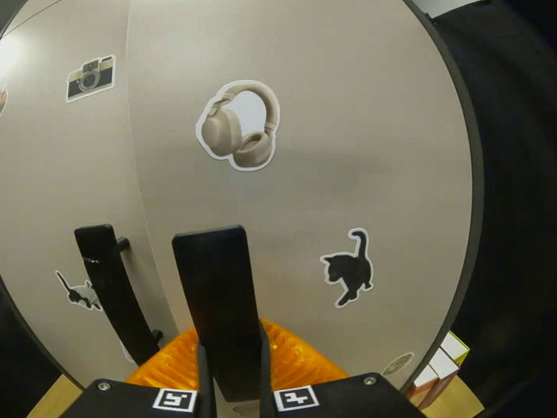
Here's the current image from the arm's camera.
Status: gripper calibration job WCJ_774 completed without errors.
Prompt: What is the depth value of the spot at pixel (325, 245)? Use metres. Digits only.
Response: 0.150

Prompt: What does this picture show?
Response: A gripper with orange fingers is in front of a pale, upright surface that has a black handle and several stickers on it.

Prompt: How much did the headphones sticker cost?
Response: I can't tell the sticker's price from a photo.

Prompt: Report the depth value at the black cat sticker at (347, 268). Use metres. Digits only.
Response: 0.156

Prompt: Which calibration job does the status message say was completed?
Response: WCJ_774

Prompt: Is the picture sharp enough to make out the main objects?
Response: Yes, reasonably sharp

Prompt: Range to the spot at pixel (419, 167)? Use metres. Digits only.
Response: 0.148

